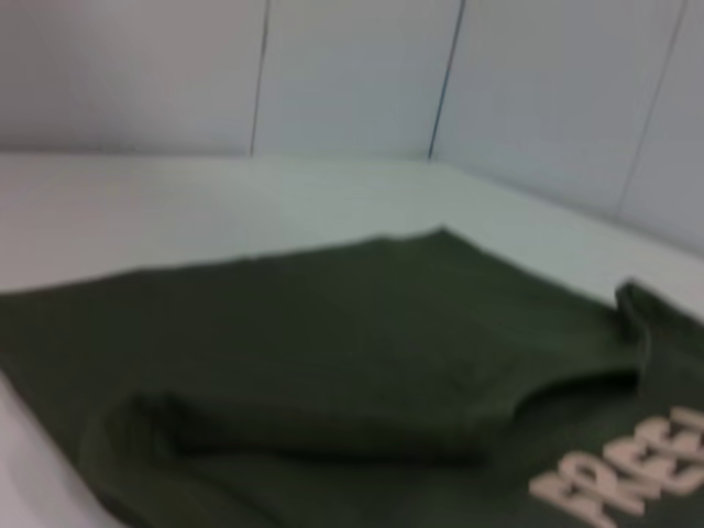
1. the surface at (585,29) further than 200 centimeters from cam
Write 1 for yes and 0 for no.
0
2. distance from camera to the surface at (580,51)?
Roughly 98.0 centimeters.
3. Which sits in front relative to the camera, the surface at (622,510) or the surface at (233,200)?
Should be the surface at (622,510).
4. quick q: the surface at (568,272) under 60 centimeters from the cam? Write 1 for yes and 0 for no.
0
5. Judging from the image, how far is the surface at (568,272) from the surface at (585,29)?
It comes to 44.5 centimeters.
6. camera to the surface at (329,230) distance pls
About 71.0 centimeters from the camera.
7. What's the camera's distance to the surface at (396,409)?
40.2 centimeters, roughly.
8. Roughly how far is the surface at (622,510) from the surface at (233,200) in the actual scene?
Close to 53.3 centimeters.
